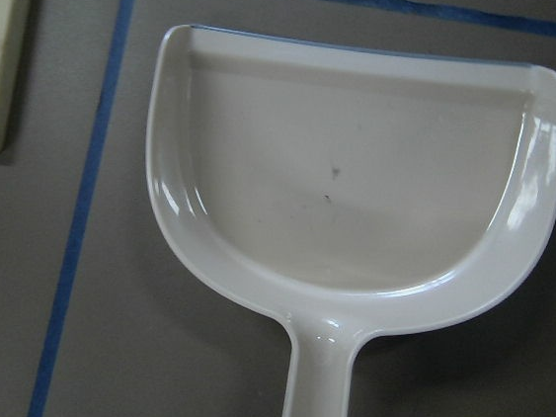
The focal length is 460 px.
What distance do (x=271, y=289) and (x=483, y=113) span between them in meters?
0.175

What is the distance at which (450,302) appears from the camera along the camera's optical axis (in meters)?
0.276

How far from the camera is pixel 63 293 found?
1.018 feet

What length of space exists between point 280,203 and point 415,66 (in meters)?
0.123

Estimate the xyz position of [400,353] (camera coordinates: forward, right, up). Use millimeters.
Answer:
(290, 77, -91)

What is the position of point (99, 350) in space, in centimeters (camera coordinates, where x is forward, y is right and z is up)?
(30.6, -11.9, -9.5)

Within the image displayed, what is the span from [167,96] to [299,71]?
0.089 m

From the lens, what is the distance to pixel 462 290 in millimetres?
280

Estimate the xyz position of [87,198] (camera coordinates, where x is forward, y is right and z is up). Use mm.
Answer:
(316, -131, 7)

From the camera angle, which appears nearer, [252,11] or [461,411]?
[461,411]

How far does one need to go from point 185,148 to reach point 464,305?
0.201 meters

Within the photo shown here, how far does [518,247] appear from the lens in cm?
27.8

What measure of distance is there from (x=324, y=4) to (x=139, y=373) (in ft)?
0.912

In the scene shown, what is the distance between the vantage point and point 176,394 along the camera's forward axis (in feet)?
0.979

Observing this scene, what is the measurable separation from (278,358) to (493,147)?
19.2 centimetres

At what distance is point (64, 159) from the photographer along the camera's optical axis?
1.053 ft

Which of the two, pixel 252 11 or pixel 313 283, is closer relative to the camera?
pixel 313 283

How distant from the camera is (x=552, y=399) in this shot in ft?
0.923

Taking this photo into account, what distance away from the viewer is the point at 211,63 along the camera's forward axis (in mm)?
307

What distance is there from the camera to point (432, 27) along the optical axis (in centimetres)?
30.9
